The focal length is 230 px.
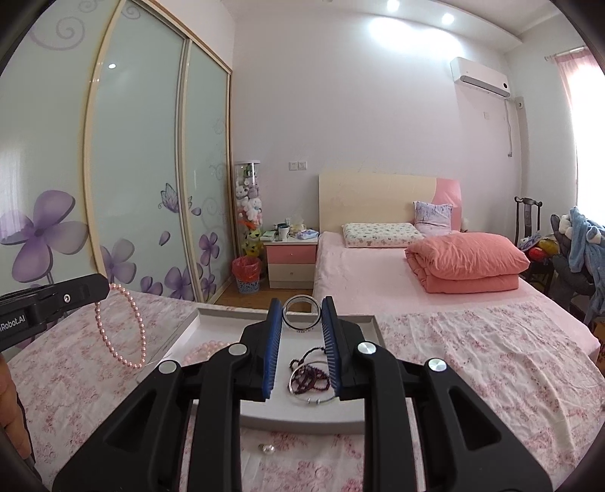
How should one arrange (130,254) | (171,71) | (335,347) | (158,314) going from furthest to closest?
(171,71) > (130,254) > (158,314) > (335,347)

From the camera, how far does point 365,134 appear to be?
2.012 metres

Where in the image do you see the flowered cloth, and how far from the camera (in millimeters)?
(473, 363), 253 millimeters

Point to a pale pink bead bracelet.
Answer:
(206, 348)

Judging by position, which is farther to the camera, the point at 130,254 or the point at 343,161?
the point at 343,161

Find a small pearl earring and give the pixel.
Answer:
(267, 449)

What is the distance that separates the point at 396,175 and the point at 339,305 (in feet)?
5.088

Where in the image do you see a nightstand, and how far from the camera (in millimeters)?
[291,261], 2032 millimeters

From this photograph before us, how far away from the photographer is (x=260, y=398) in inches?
2.53

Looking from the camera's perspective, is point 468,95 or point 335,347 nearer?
point 335,347

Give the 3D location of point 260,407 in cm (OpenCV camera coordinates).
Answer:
(-5.0, 19.7, 23.3)

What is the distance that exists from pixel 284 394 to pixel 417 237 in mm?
1737

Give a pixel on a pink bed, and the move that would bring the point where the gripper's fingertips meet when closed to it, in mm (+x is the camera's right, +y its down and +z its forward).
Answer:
(378,273), offset (459, 126, 1212)

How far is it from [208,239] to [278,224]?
2.297ft

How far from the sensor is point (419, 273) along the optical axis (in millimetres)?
1221

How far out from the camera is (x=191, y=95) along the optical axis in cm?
136.5

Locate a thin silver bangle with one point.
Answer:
(310, 379)

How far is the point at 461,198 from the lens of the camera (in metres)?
1.962

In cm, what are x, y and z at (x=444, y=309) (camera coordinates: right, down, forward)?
(65.9, 29.5, 90.5)

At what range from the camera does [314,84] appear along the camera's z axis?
6.311ft

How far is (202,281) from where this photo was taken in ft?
5.681

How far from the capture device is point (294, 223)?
7.373 ft

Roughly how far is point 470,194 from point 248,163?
2.332 meters
